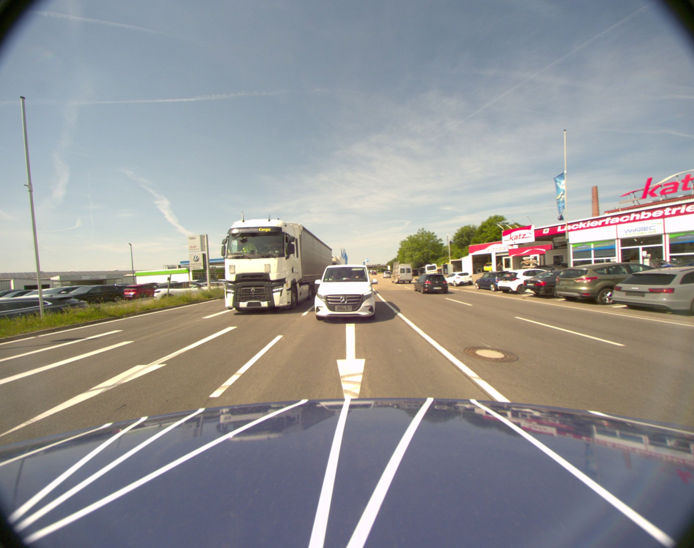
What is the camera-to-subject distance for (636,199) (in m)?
20.1

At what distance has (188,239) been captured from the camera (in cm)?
1791

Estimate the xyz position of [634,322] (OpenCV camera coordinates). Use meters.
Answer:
(8.57, 1.37, 7.31)

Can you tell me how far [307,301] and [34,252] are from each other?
10.4m

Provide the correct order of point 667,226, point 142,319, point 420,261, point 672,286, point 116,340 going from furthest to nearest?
1. point 420,261
2. point 667,226
3. point 142,319
4. point 672,286
5. point 116,340

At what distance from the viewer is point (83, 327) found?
8.18 metres

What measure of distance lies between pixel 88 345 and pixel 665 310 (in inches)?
648

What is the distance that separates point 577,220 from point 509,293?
9286 mm

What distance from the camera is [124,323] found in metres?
9.21

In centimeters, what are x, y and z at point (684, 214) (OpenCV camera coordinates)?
(1972, -363, 1430)

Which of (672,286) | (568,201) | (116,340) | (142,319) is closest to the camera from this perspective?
(116,340)

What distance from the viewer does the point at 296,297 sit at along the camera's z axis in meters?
11.0

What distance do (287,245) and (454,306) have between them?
7863 millimetres

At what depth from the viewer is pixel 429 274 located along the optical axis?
44665 mm

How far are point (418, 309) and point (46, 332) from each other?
1254cm

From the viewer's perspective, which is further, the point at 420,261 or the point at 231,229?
the point at 420,261

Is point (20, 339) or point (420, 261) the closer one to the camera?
point (20, 339)

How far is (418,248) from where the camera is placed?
213 feet

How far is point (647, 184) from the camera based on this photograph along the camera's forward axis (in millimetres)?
19472

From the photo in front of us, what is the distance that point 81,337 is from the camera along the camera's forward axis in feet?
23.6

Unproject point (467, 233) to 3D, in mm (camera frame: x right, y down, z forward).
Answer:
(25372, -9240, 51905)

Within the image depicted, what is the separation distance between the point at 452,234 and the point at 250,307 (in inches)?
2100
